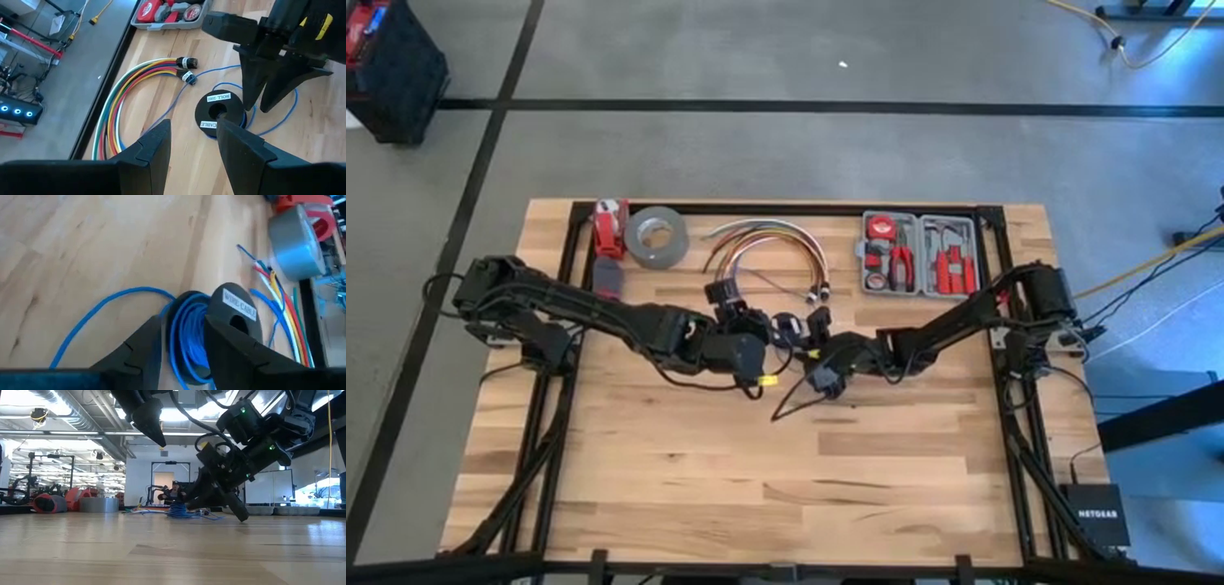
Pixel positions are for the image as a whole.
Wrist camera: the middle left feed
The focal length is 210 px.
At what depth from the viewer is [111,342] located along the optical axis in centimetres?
10.6

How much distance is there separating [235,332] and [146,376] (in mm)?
39

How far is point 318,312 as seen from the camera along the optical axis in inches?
16.00

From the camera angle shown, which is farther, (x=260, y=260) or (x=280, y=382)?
(x=260, y=260)

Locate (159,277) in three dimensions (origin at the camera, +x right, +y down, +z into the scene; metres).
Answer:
(-0.009, -0.010, 0.142)

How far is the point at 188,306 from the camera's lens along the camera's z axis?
14.1cm

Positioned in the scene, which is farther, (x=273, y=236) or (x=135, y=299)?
(x=273, y=236)

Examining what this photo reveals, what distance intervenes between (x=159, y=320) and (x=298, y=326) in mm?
325

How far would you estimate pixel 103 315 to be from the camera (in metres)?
0.10

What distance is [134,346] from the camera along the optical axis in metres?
0.07

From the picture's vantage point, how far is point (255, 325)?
150mm

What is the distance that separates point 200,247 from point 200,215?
37mm

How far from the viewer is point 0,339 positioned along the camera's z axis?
0.238ft

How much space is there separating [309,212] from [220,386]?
472 mm

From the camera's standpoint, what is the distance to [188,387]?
0.14 m

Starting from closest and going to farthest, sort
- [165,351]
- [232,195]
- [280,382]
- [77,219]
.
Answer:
[280,382] → [77,219] → [165,351] → [232,195]

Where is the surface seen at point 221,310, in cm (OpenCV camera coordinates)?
(2.9, 1.1, 12.8)

